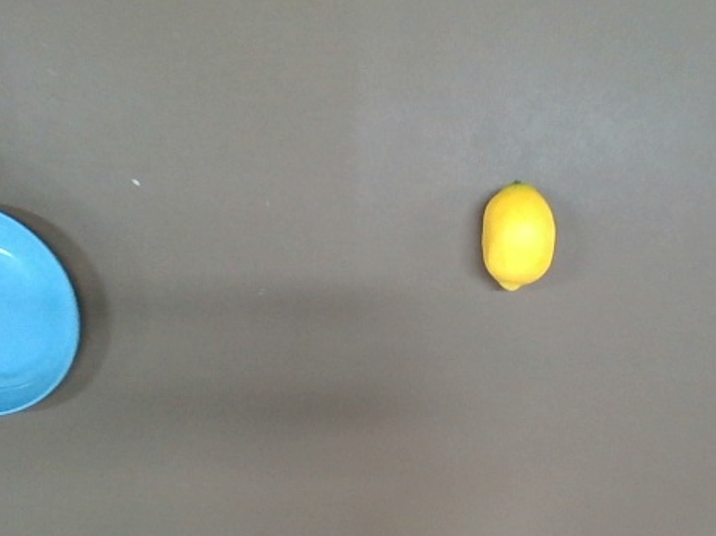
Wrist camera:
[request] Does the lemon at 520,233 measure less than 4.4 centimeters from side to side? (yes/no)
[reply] no
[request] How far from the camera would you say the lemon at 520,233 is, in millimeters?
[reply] 505
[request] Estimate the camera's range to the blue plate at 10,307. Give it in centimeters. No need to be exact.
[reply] 56
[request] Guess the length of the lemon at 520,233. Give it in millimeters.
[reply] 89
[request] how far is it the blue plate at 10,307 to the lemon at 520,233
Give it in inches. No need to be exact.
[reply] 19
